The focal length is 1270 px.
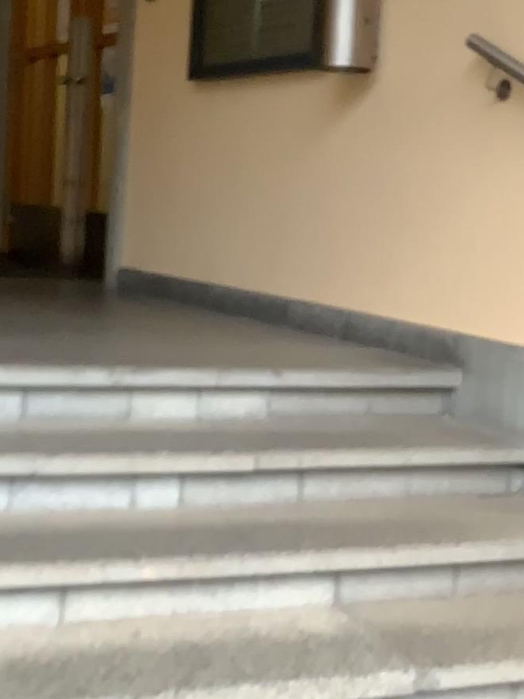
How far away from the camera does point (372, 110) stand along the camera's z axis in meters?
3.95

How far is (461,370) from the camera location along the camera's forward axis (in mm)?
3494

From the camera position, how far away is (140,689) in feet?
7.57

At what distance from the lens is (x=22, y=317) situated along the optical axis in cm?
393

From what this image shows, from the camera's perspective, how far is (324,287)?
418 centimetres

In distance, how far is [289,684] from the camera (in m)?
2.42

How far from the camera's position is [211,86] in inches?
189

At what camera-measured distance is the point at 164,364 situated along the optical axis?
3.31 meters

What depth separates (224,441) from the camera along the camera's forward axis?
315 centimetres

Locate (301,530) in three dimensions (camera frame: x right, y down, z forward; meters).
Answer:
(0.09, 0.41, 2.90)
